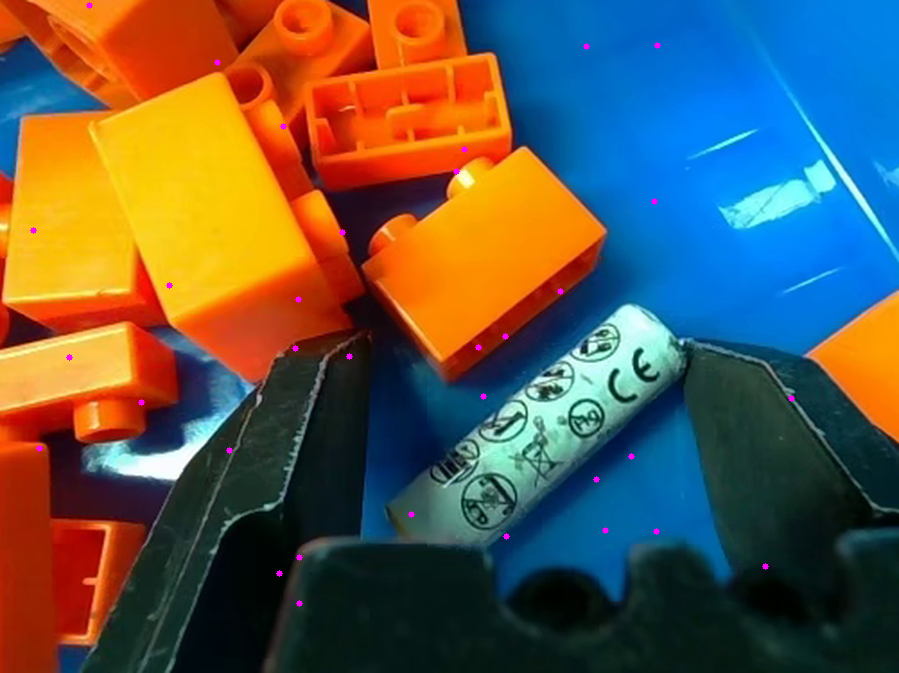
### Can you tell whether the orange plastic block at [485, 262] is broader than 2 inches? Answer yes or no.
no

